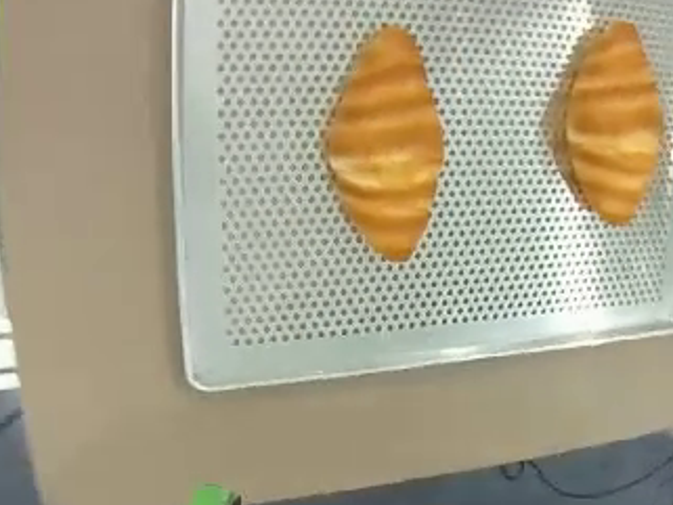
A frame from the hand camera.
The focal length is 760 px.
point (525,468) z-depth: 66in
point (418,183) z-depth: 18in
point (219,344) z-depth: 19in
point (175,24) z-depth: 17in
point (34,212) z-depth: 18in
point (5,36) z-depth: 17in
